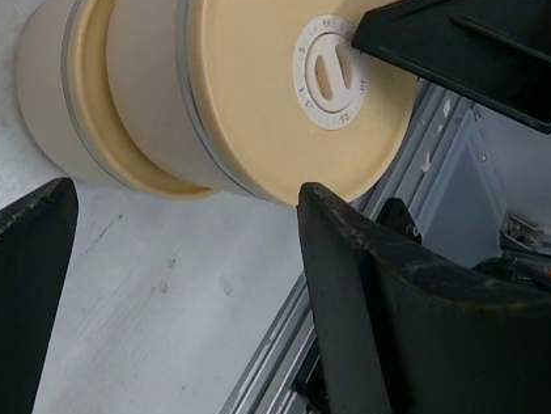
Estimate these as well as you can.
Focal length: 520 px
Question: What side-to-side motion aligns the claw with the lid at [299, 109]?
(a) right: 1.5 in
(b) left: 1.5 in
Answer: a

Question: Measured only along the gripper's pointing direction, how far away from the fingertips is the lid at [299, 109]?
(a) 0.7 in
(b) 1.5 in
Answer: b

